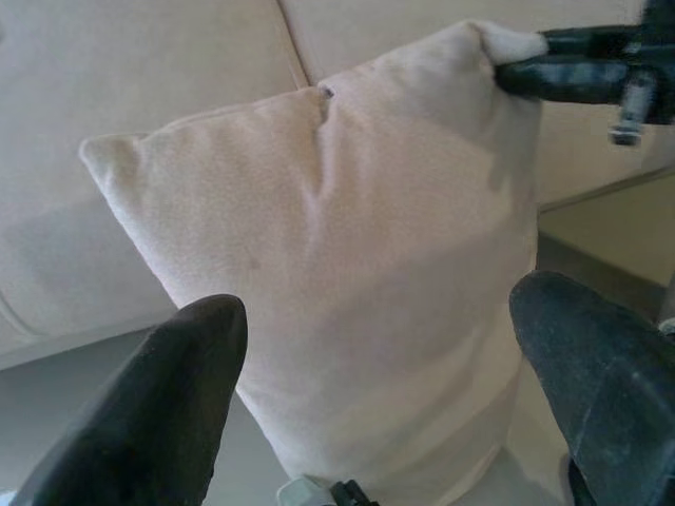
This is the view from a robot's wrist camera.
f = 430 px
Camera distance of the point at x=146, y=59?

366mm

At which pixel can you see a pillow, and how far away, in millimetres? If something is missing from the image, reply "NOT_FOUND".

x=348, y=242, 236mm

